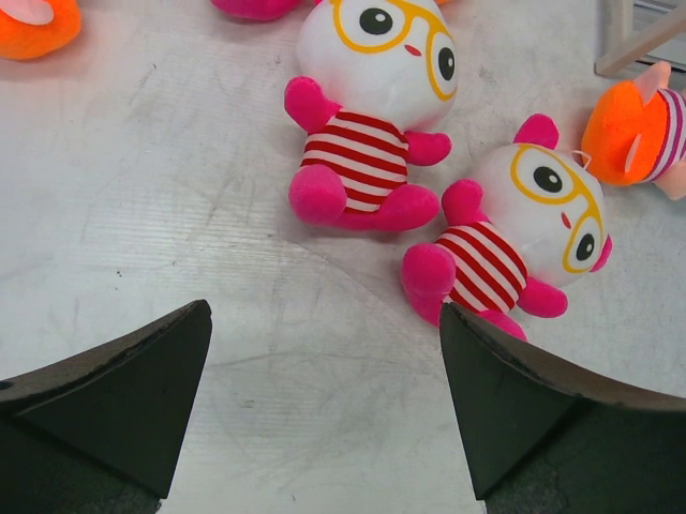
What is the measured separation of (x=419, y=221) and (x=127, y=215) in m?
0.215

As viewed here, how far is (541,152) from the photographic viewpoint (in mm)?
315

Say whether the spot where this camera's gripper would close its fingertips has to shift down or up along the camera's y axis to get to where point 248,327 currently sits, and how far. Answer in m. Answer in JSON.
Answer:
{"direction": "down", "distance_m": 0.033}

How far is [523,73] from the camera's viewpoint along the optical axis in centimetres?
40.1

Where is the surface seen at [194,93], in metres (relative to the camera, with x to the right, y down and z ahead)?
(-0.114, -0.131, 0.327)

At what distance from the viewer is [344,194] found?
11.12 inches

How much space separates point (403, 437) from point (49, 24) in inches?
15.35

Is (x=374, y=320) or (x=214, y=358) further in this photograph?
(x=374, y=320)

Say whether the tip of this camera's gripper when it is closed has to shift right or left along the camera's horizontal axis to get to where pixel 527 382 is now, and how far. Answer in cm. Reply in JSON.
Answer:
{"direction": "right", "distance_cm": 4.1}

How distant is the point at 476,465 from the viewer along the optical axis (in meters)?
0.111

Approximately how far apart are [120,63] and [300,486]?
35.2 centimetres

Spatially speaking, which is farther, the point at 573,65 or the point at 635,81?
the point at 573,65

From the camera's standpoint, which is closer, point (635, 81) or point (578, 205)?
point (578, 205)

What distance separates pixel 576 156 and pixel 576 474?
41.4 centimetres

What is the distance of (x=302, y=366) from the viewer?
13.03 inches

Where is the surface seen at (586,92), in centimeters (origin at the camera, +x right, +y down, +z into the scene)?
(24.6, -16.9, 41.6)

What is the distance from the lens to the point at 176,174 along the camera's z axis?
320mm

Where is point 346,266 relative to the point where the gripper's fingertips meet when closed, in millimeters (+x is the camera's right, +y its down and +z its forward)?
(10, -14, 196)

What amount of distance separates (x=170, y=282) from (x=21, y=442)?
264 millimetres

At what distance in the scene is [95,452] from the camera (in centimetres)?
8.0

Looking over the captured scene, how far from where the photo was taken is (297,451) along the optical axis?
12.80 inches

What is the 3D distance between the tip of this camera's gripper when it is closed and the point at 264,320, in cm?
18.8

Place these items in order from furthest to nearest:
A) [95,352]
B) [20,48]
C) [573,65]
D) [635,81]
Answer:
[573,65] > [635,81] > [20,48] > [95,352]

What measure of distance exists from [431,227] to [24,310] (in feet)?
1.030

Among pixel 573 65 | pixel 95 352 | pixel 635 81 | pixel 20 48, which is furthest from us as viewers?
pixel 573 65

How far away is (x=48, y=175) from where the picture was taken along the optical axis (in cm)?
29.9

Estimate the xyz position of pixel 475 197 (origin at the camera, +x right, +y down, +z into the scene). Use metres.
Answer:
(0.098, -0.047, 0.306)
